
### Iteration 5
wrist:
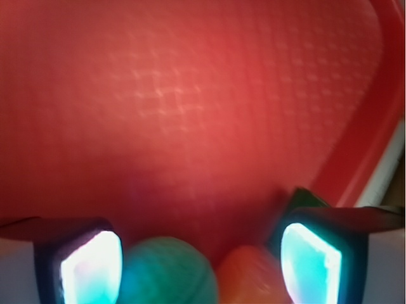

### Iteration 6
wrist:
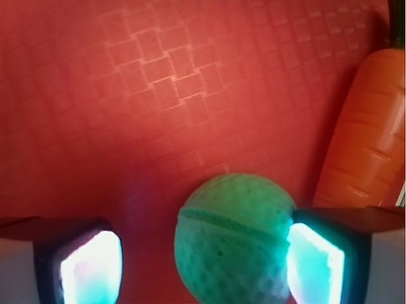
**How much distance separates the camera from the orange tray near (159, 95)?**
Roughly 2.9 inches.

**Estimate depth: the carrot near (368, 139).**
Roughly 2.6 inches.

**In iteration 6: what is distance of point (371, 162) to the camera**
Roughly 2.6 inches.

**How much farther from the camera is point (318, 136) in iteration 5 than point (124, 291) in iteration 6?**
1.1 inches.

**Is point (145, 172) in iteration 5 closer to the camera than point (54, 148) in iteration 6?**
No.

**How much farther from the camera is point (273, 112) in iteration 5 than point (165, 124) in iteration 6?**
1.1 inches.

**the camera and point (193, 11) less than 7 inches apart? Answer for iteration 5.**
Yes.

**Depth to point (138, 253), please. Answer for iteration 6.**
Roughly 3.2 inches.

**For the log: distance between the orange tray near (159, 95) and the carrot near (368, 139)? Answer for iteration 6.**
Roughly 2.9 inches.

